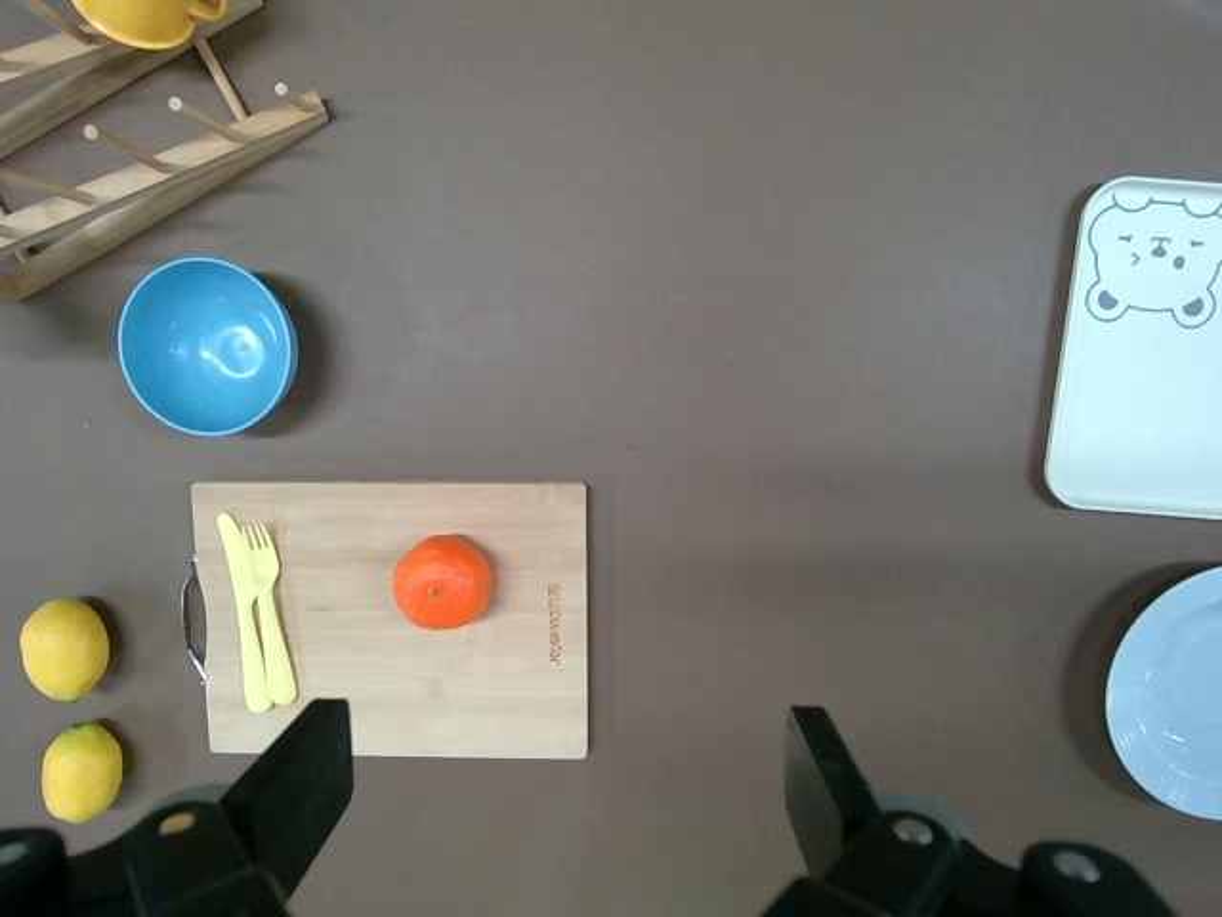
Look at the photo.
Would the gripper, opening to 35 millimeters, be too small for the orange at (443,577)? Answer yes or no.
yes
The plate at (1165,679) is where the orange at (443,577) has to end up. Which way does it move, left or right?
right
